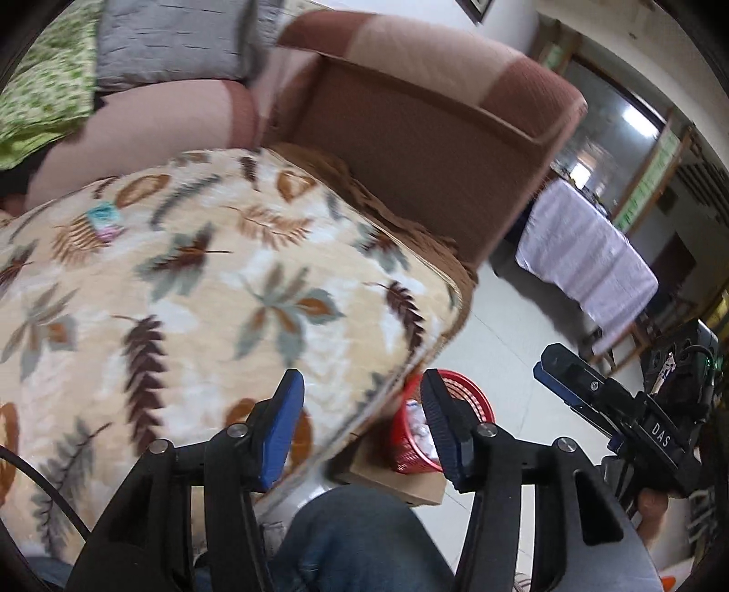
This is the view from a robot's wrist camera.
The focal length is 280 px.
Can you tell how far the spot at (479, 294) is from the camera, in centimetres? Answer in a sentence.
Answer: Relative to the camera, the spot at (479, 294) sits at a depth of 142.9 centimetres.
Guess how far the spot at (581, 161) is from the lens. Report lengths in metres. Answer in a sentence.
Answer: The camera sees the spot at (581, 161) at a depth of 2.025 metres.
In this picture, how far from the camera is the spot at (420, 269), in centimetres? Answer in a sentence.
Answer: Measured from the camera, the spot at (420, 269) is 53.1 centimetres away.
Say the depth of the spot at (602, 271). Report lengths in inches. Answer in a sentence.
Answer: Measured from the camera, the spot at (602, 271) is 47.6 inches away.
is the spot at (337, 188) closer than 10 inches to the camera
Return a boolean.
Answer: False
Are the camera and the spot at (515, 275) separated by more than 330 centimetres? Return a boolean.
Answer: False
